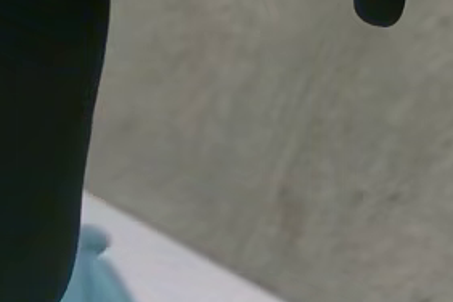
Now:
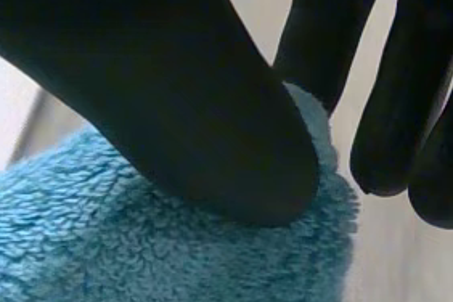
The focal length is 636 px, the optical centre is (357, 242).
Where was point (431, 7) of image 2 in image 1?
moved
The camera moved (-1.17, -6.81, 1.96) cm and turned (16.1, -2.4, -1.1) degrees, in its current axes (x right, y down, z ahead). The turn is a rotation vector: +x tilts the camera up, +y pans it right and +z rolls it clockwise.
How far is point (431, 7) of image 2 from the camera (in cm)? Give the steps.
Match in image 1: it moved, so can't triangulate
Depth by eye ≈ 13.7 cm
